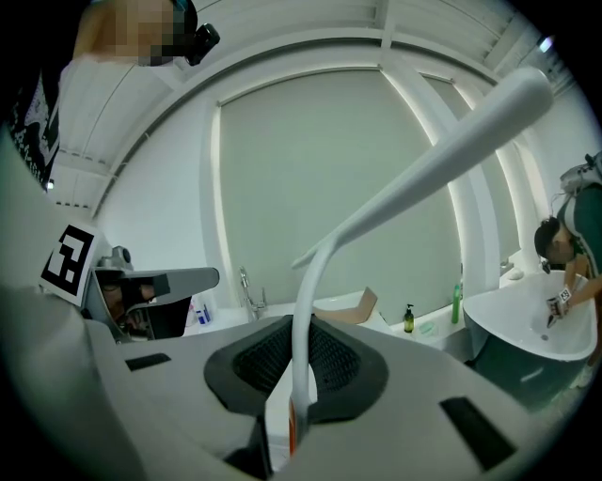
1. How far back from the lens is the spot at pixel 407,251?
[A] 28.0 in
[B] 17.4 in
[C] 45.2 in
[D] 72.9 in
[A]
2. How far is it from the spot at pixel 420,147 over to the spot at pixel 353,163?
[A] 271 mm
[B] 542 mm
[B]
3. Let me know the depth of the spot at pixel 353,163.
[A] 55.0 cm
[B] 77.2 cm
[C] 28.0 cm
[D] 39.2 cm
[B]
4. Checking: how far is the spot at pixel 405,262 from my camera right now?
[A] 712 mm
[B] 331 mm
[A]
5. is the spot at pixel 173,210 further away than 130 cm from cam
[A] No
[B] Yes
[A]
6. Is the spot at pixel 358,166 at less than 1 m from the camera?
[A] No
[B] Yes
[B]
